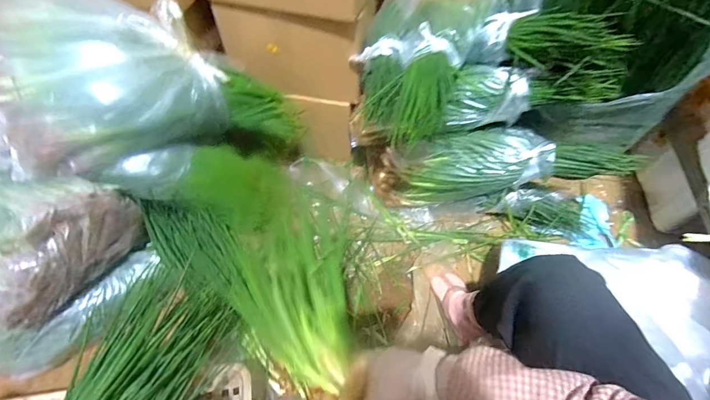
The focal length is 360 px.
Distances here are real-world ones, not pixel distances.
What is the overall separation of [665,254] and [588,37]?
0.486 metres

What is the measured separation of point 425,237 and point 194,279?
1.893 feet

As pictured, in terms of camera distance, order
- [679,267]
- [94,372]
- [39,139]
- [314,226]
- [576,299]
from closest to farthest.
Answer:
[576,299]
[94,372]
[39,139]
[679,267]
[314,226]

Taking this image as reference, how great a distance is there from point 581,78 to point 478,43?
0.208m

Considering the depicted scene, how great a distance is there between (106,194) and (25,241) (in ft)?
0.476

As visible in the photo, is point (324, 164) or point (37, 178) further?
point (324, 164)

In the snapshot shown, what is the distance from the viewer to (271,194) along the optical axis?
0.945m

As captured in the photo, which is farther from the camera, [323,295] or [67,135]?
[67,135]

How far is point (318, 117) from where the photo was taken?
1.027 m

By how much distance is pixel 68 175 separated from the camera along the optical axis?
67.4cm

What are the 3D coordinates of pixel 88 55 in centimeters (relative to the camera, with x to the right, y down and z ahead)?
(-48.5, -26.3, 64.8)

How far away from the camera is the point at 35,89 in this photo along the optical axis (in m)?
0.618

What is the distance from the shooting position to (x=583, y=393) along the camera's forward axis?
0.302 metres

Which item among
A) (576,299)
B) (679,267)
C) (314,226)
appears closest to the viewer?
(576,299)

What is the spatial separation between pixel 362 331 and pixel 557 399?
519 mm

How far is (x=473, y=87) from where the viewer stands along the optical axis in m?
0.770

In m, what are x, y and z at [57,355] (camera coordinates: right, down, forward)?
(-0.618, 0.322, 0.739)

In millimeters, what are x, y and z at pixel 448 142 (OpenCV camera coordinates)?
(221, -136, 841)

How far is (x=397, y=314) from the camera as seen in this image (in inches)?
32.53

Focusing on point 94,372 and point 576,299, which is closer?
point 576,299

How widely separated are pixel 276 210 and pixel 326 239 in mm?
154

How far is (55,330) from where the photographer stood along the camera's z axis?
0.734 meters

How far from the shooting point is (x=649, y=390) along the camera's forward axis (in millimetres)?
377
